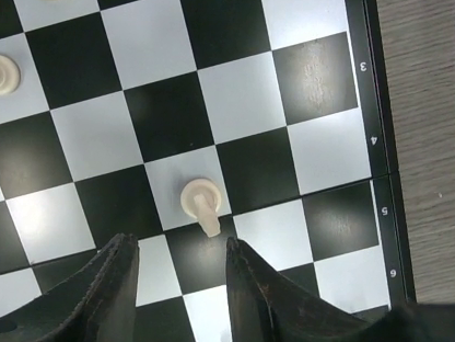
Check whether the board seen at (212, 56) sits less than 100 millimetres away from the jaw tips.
yes
